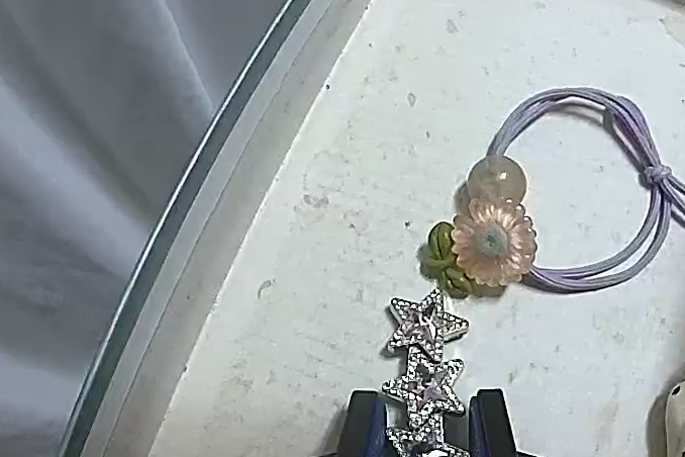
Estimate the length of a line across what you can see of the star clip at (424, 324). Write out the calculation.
Actual size ≈ 1.5 cm
Edges: (396, 323), (467, 328)
Size in pixels = √((467 - 396)² + (328 - 323)²) = 71 px
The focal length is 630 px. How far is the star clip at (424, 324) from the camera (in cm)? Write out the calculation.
Depth = focal length · actual size / size in pixels = 630 · 1.5 / 71 = 13.3 cm
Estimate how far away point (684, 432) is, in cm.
11.7
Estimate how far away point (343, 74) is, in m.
0.155
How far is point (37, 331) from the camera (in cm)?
39.8
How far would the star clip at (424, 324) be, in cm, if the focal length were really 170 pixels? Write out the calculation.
Depth = focal length · actual size / size in pixels = 170 · 1.5 / 71 = 3.6 cm
